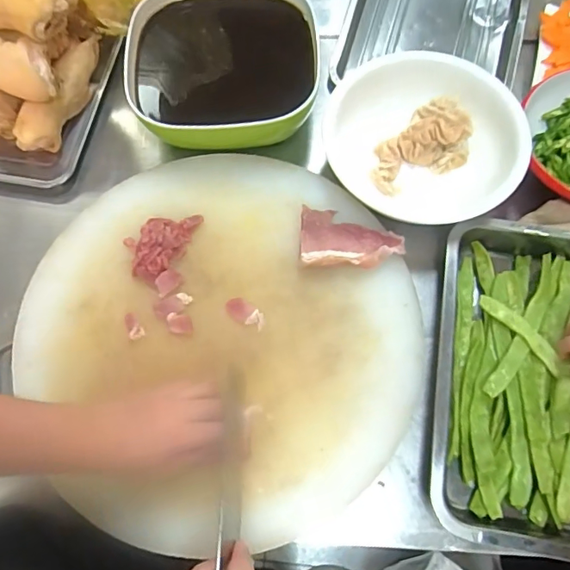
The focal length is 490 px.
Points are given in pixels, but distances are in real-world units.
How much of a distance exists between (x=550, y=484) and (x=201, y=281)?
437 millimetres

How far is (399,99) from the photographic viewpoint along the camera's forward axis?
2.169ft

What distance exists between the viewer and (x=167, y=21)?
745 mm

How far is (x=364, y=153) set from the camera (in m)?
0.681

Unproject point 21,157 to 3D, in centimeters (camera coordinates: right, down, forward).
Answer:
(-38.0, -18.5, 71.3)

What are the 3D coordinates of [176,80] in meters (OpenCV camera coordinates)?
(-0.181, -0.343, 0.826)

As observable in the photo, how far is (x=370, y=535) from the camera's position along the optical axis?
1.730 feet

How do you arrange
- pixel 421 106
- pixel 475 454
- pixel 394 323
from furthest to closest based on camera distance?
pixel 421 106 > pixel 394 323 > pixel 475 454

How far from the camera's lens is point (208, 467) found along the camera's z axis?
19.98 inches

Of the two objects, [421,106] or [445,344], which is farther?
[421,106]

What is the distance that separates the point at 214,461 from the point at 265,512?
0.072 meters

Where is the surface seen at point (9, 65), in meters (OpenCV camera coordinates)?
(-0.351, -0.281, 0.629)

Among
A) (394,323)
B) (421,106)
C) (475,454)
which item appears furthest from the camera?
(421,106)

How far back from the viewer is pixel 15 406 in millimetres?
419

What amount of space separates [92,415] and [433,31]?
0.723m

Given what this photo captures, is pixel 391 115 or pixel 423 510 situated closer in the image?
pixel 423 510

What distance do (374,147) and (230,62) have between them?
0.793 feet

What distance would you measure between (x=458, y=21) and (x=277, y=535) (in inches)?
30.13

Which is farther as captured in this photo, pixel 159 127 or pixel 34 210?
pixel 34 210

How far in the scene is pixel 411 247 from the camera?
0.626 meters

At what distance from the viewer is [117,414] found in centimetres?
46.3

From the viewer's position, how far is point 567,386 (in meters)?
0.514

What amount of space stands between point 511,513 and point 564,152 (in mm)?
438
